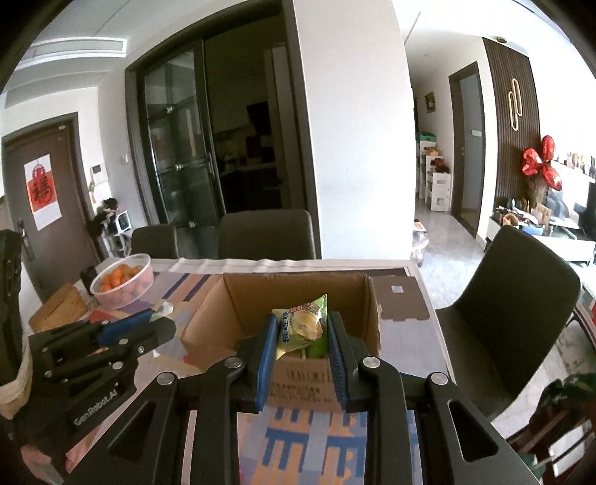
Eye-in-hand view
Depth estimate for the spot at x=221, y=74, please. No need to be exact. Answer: 4 feet.
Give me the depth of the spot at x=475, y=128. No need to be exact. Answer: 7 feet.
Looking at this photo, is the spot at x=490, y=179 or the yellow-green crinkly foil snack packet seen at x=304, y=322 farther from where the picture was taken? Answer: The spot at x=490, y=179.
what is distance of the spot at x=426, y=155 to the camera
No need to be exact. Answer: 10 feet.
